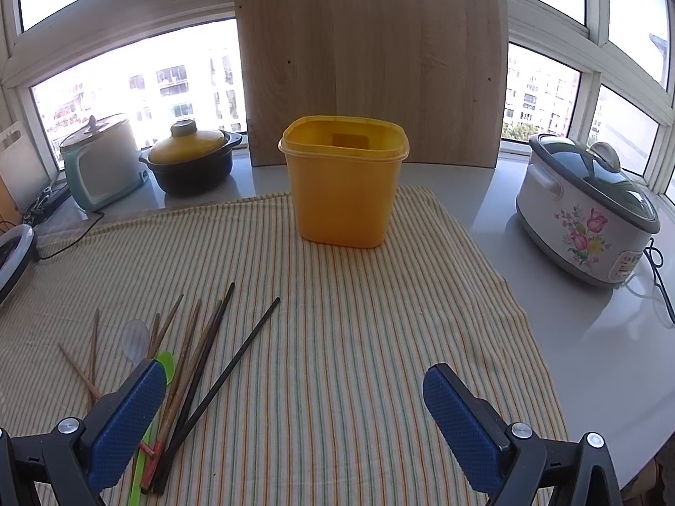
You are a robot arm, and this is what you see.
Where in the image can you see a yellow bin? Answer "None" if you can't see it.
x=343, y=182
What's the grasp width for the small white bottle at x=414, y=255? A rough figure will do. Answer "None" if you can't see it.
None
